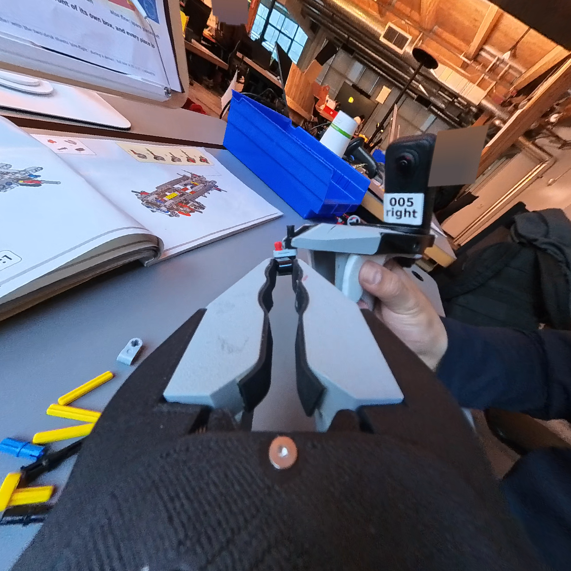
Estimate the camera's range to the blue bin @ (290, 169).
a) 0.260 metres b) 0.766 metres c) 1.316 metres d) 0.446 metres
d) 0.446 metres

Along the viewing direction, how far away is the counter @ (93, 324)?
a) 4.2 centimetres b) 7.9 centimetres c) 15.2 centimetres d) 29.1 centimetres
c) 15.2 centimetres

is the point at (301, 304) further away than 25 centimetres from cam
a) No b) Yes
a) No

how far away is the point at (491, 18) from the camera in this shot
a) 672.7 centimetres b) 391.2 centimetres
b) 391.2 centimetres

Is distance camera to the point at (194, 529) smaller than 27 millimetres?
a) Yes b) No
b) No

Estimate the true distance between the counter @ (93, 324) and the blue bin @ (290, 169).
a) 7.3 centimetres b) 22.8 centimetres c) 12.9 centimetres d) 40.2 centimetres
d) 40.2 centimetres

